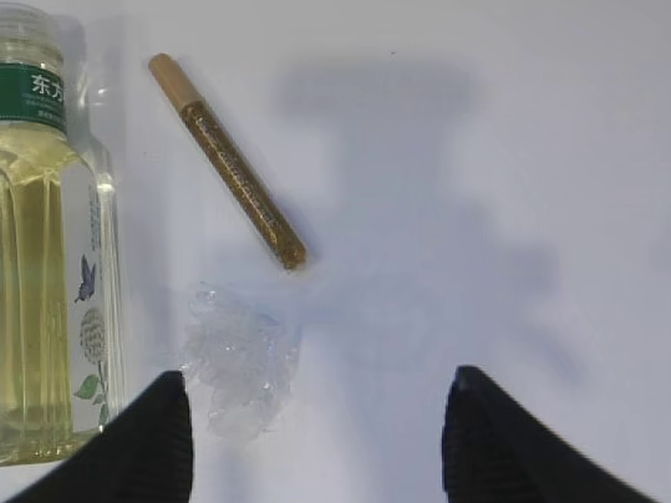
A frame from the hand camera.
Because of the bottle near (x=13, y=258), which side of the frame is the risky lane, right or left? -> Left
Scanning sideways across the image, starting from which edge, right or left, would the bottle near (x=13, y=258) turn up sooner? -> Left
